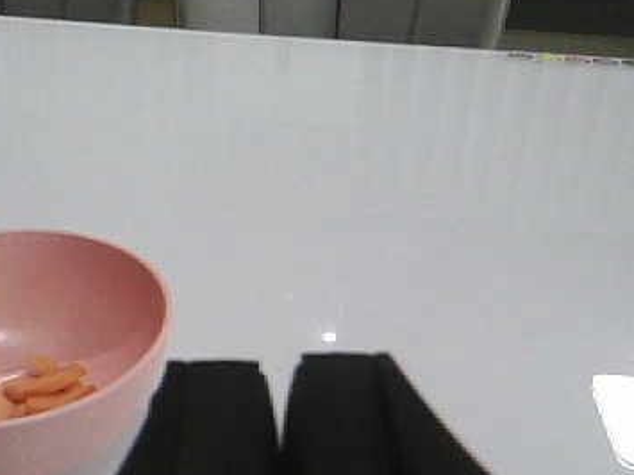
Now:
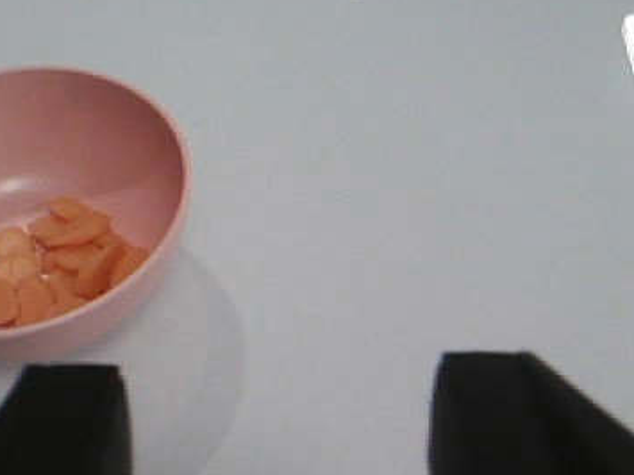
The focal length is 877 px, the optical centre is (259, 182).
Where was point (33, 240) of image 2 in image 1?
[5, 393]
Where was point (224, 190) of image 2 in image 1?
hidden
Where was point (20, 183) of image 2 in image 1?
[3, 336]
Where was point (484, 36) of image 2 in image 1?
[445, 268]
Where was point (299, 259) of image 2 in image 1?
hidden
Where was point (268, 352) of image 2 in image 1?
out of view
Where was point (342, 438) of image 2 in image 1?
out of view
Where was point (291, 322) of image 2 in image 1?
out of view
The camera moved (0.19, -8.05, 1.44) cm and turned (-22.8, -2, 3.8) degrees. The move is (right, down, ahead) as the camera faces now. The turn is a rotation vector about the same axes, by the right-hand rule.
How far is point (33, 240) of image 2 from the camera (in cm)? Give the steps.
Match in image 1: (5, 393)
Lens distortion: small
With the camera's turn undone = (5, 393) rotated by (22.8, 2, -3.8) degrees = (45, 54)
Parallax in y = 54 - 240 = -186 px
Pixels from centre = 54 - 182 = -128 px
Depth = (focal length · move down - pixels from centre · move ahead) / parallax = (877 · (-8.05) - (-128) · 1.44) / (-186) = (-7059.85 - (-184.32)) / (-186) = -6875.53 / (-186) = 37.0 cm
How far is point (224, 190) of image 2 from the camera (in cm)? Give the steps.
Match in image 1: hidden, so can't triangulate
Estimated depth ≈ 40.1 cm
